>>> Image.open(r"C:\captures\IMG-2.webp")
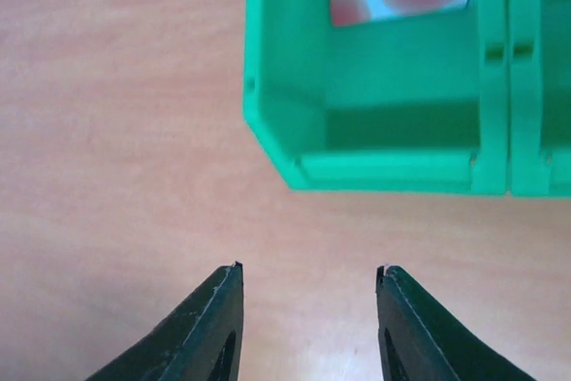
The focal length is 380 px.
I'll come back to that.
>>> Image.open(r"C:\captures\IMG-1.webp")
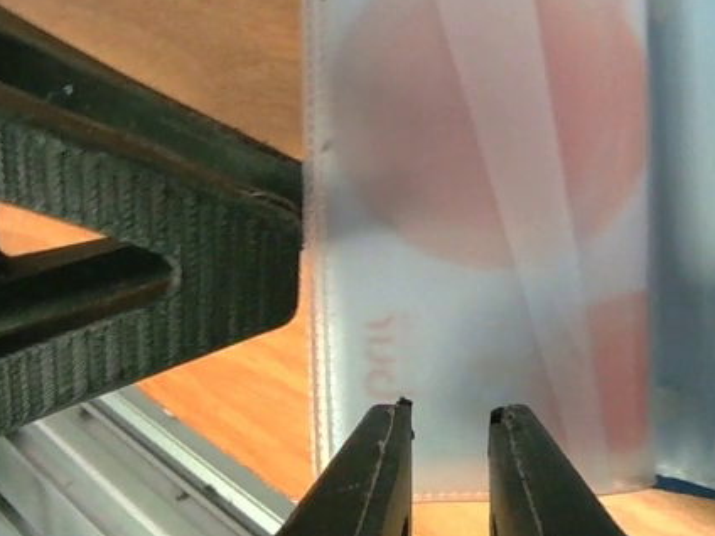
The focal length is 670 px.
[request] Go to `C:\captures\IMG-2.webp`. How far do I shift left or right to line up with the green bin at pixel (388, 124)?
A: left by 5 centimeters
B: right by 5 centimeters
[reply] B: right by 5 centimeters
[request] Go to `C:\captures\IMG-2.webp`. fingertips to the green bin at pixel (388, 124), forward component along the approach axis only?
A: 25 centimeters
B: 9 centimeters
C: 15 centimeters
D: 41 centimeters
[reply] C: 15 centimeters
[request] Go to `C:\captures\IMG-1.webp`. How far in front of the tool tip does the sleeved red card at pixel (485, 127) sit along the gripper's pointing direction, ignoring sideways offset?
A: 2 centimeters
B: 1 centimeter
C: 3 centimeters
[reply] C: 3 centimeters
